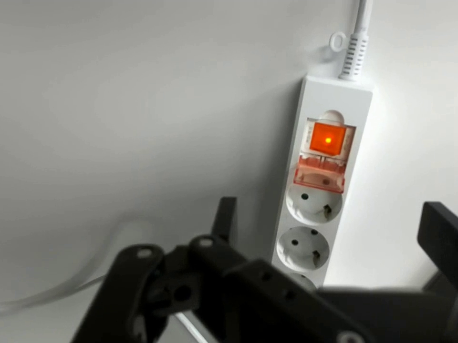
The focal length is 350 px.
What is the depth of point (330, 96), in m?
0.22
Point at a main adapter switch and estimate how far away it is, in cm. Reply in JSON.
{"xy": [329, 134], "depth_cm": 23.6}
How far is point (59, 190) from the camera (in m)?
0.33
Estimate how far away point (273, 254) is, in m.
0.28
